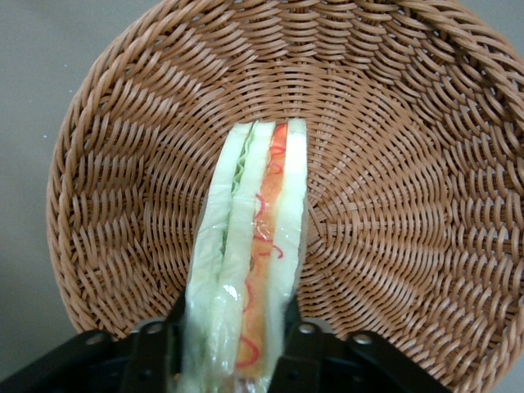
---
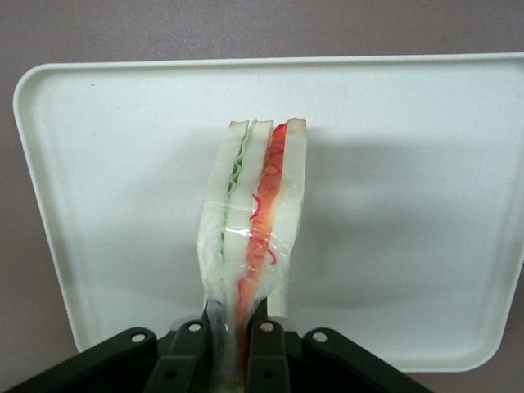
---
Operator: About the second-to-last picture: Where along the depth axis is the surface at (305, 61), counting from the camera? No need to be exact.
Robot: approx. 0.21 m
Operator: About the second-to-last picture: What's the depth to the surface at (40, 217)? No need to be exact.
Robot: approx. 0.24 m
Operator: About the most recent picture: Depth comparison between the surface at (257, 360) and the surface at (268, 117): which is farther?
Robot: the surface at (268, 117)
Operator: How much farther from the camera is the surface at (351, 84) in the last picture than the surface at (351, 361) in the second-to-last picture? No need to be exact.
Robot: 0.12 m
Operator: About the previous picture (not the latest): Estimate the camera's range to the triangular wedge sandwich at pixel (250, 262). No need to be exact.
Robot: approx. 0.14 m
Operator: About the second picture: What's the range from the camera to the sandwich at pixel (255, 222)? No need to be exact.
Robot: approx. 0.14 m
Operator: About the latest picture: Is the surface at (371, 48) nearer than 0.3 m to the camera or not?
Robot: yes
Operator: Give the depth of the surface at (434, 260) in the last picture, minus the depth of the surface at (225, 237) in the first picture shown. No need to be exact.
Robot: 0.11 m
